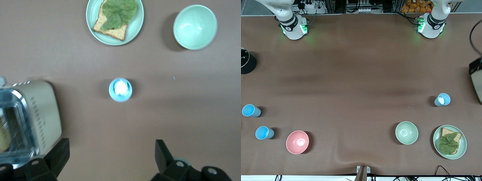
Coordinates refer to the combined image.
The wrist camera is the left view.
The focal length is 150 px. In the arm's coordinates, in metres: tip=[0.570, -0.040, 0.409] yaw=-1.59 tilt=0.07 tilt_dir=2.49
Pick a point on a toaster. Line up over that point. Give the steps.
Toaster: at (28, 120)
Spot straight below the gripper: (123, 93)
Error right in the image ≈ -0.271 m
Error up in the image ≈ -0.054 m
Image right, in the arm's axes = (cos(yaw), sin(yaw)) = (cos(-1.59), sin(-1.59)) = (-0.019, -1.000)
Image up, in the arm's axes = (-sin(yaw), cos(yaw)) = (1.000, -0.019)
Move = error right · image right + error up · image up = -0.271 · (-0.019, -1.000) + (-0.054) · (1.000, -0.019) = (-0.049, 0.272) m
Goal = tip + move = (0.570, -0.040) + (-0.049, 0.272) = (0.521, 0.232) m
Length of the move = √((-0.049)² + 0.272²) = 0.276 m
Already lined up (within 0.02 m)? 0.276 ≥ 0.02, so no
